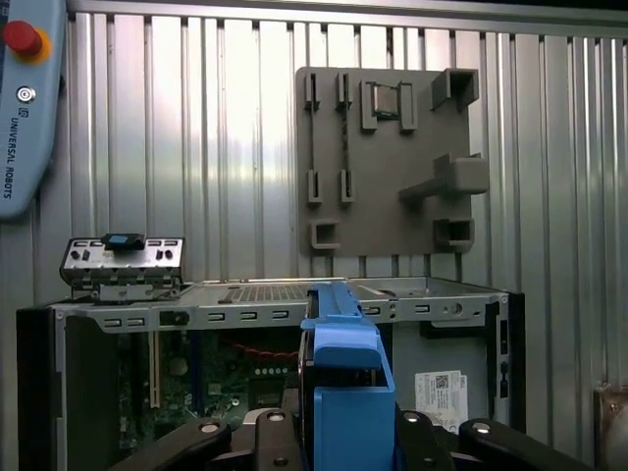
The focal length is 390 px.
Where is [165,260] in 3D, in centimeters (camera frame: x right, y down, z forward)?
(-11.6, 1.6, 30.2)

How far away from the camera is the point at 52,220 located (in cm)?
41.6

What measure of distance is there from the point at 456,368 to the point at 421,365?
0.095ft

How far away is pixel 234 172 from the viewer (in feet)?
1.441

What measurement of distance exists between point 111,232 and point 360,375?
1.298 feet

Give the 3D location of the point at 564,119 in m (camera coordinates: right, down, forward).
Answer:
(0.321, -0.155, 0.491)

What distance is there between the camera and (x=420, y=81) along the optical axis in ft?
1.500

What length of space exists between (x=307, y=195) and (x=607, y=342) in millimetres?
431

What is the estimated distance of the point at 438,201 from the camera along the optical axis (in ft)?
1.508

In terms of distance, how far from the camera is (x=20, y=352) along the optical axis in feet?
0.822

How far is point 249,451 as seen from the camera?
10.0cm

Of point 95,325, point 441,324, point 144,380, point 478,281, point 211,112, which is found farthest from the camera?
point 478,281

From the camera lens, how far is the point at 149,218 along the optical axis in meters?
0.428

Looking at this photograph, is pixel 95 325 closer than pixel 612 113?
Yes

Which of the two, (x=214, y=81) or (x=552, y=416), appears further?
(x=552, y=416)

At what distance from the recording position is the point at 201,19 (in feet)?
1.437

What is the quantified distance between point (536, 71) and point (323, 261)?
1.194 ft
